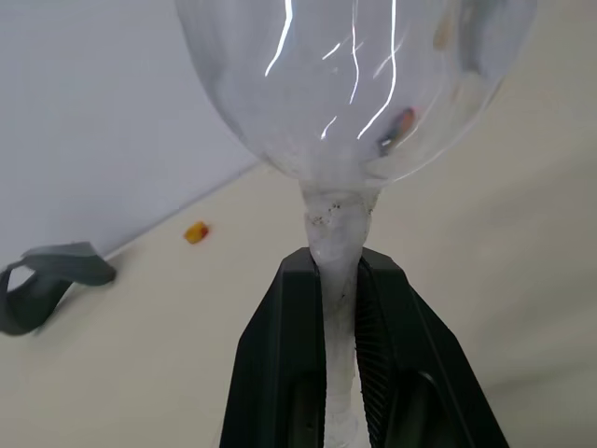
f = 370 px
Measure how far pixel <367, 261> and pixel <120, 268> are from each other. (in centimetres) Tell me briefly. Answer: From pixel <367, 261> to pixel <120, 268> it is 53.3 cm.
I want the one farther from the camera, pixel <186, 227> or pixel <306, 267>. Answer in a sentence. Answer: As for pixel <186, 227> and pixel <306, 267>, the farther away is pixel <186, 227>.
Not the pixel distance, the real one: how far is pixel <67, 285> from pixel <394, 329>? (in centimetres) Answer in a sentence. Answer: The segment joining pixel <67, 285> and pixel <394, 329> has a length of 59.5 cm.
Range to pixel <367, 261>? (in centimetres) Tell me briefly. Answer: The depth of pixel <367, 261> is 8.1 cm.
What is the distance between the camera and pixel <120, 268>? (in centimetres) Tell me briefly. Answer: The scene depth at pixel <120, 268> is 53.7 cm.
